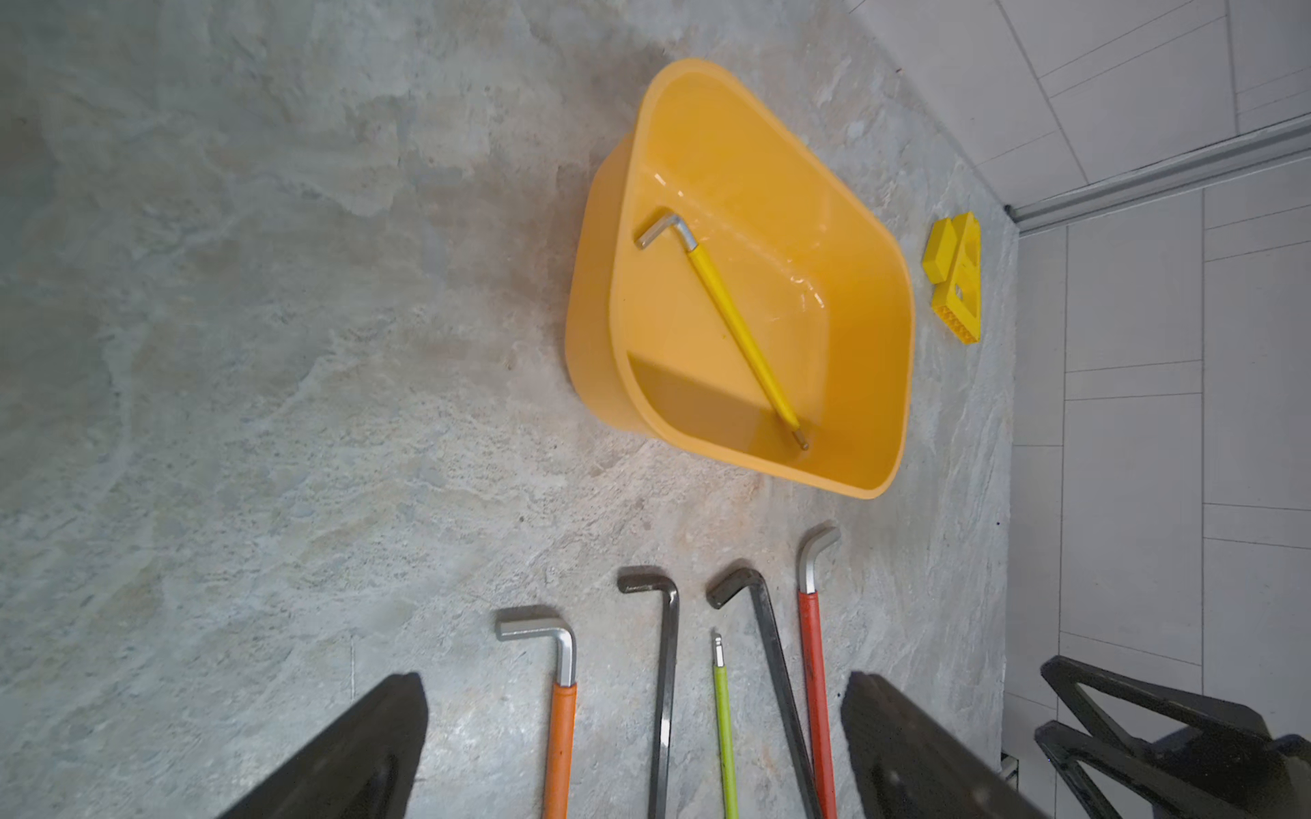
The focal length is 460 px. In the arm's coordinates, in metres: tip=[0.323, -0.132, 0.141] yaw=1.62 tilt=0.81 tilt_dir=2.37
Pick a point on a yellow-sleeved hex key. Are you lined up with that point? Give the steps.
Yellow-sleeved hex key: at (737, 325)
Where the gripper would land if lowered straight down: (454, 568)
Offset right in the image ≈ 0.166 m
Offset up in the image ≈ 0.121 m
Image right, in the arm's axes = (cos(yaw), sin(yaw)) = (cos(1.62), sin(1.62)) = (-0.049, 0.999)
Image up, in the arm's axes = (-sin(yaw), cos(yaw)) = (-0.999, -0.049)
Move = offset right · image right + offset up · image up = 0.166 · (-0.049, 0.999) + 0.121 · (-0.999, -0.049) = (-0.129, 0.160) m
Target = tip + move = (0.323, -0.132) + (-0.129, 0.160) = (0.194, 0.028) m
Length of the move = √((-0.129)² + 0.160²) = 0.206 m
Lined up (within 0.02 m)? 0.206 ≥ 0.02, so no
